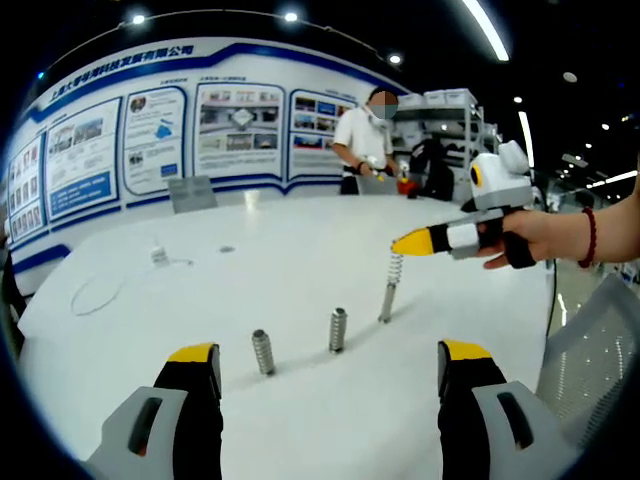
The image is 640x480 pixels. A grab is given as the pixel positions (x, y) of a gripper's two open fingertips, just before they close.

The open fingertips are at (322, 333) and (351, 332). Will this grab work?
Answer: Yes

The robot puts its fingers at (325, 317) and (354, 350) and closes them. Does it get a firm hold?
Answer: Yes

